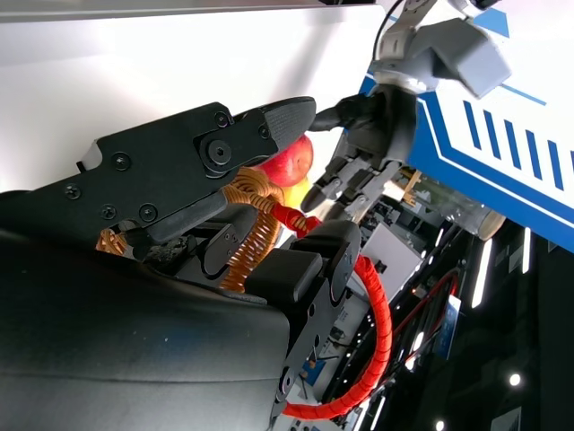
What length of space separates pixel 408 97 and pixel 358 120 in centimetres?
5.6

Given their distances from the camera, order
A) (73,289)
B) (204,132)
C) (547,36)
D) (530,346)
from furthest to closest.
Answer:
(530,346)
(547,36)
(204,132)
(73,289)

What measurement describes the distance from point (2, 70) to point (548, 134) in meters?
1.322

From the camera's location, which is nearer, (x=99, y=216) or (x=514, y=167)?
(x=99, y=216)

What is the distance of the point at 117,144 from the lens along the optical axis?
77 mm

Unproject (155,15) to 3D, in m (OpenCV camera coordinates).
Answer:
(-0.082, -0.123, 0.213)

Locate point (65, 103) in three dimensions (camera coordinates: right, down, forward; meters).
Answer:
(-0.123, -0.063, 0.192)

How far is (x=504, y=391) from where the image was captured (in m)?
3.538

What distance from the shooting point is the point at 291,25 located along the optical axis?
1.151 feet

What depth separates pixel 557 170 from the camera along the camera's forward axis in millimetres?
1117

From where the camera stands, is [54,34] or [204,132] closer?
[204,132]

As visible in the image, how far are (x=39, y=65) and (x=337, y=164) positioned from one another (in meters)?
0.317

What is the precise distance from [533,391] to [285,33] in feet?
13.561

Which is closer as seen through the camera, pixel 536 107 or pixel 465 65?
pixel 465 65

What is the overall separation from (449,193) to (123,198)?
6.029ft

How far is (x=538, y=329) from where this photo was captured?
3700mm

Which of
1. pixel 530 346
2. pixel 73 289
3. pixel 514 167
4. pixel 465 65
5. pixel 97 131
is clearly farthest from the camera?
pixel 530 346

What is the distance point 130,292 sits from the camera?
6.7 centimetres

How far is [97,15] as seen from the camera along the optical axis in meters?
0.187

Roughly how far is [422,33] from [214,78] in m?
0.197

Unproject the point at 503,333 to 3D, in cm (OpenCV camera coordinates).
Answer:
(251.5, 135.8, 411.4)

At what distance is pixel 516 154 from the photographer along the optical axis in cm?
116.8

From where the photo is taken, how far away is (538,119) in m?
1.075
